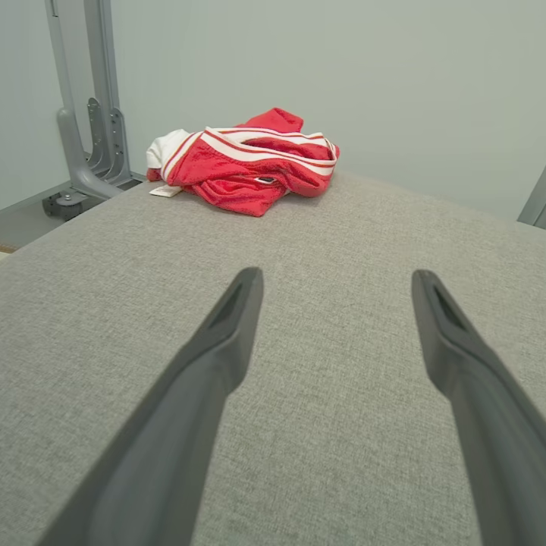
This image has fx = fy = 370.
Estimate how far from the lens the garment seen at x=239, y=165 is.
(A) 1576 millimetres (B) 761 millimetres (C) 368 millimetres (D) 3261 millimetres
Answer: C
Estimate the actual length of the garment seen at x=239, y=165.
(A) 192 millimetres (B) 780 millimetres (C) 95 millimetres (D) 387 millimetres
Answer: A
